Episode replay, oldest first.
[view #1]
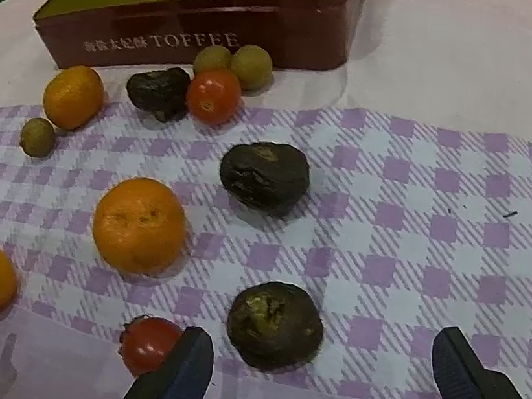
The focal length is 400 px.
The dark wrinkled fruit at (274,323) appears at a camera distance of 13.9 cm.
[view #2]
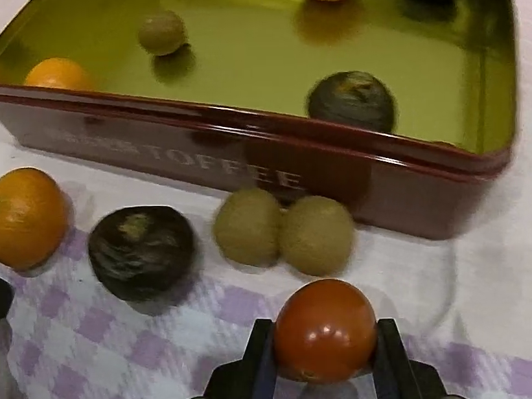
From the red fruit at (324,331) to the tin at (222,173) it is 6.7 cm.
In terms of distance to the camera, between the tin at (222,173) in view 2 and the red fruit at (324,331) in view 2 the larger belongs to the tin.
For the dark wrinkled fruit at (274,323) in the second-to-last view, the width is 3.5 cm.
